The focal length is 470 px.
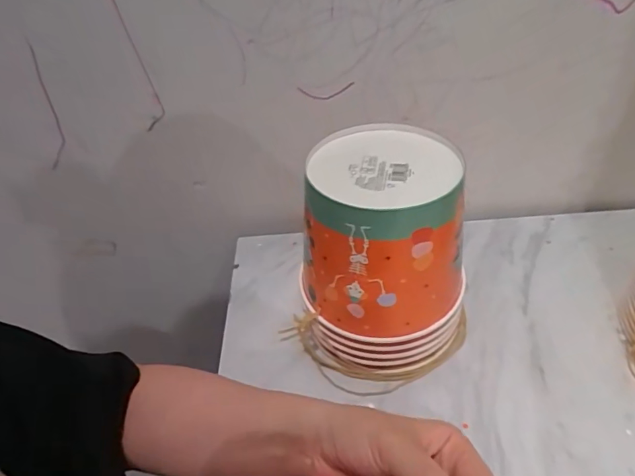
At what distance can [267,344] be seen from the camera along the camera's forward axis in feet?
1.59

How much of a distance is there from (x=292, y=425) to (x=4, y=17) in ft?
1.59

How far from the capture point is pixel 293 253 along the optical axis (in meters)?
0.58

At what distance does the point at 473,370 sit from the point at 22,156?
1.893 feet

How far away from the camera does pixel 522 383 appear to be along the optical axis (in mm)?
433

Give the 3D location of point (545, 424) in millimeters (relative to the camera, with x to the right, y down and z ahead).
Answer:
(197, 161, 404)

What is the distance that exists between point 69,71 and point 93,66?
2.8cm

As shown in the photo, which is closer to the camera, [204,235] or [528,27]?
[528,27]

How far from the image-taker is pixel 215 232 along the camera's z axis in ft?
2.13

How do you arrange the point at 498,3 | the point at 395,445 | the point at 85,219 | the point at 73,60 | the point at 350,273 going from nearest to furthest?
1. the point at 395,445
2. the point at 350,273
3. the point at 498,3
4. the point at 73,60
5. the point at 85,219

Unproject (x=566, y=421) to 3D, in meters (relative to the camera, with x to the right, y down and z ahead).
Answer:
(0.215, 0.159, 0.403)

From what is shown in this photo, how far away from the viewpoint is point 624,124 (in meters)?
0.52

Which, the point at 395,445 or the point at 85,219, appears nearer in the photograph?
the point at 395,445

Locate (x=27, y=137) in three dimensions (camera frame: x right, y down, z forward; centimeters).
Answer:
(-34.7, -12.0, 56.0)

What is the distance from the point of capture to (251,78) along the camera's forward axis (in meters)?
0.50

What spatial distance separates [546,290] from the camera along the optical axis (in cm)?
50.3

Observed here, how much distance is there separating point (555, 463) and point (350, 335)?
194mm

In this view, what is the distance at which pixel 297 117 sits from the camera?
52.4cm

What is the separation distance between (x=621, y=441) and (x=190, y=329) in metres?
0.58

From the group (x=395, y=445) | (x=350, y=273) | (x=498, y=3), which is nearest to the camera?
(x=395, y=445)

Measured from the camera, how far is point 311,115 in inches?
20.58

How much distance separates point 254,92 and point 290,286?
222mm
